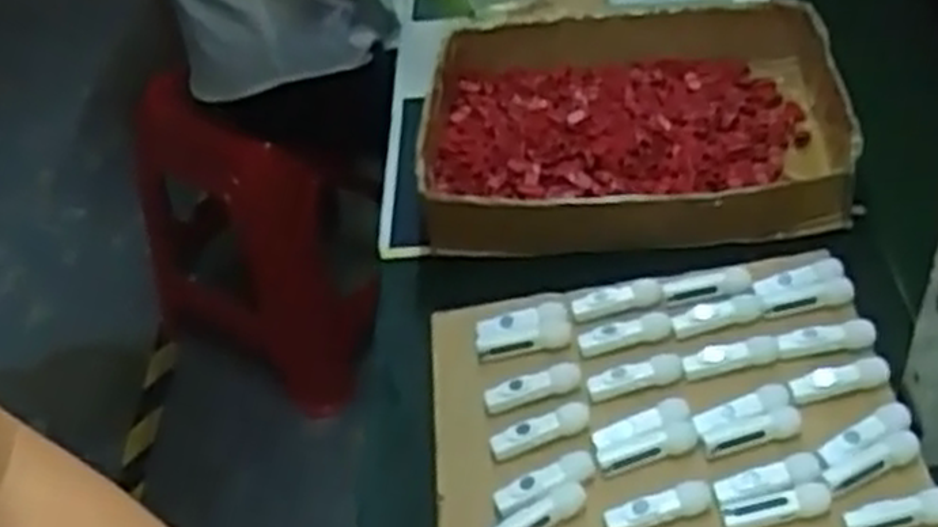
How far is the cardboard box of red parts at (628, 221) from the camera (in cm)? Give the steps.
Endpoints: (415, 163), (857, 121)
Actual size ≈ 39.2 cm
Size in pixels = sqrt((857 - 415)^2 + (163 - 121)^2) = 444 px
Focal length ≈ 1070 px
Distance from the camera = focal length * actual size / size in pixels = 1070 * 39.2 / 444 = 94.5 cm
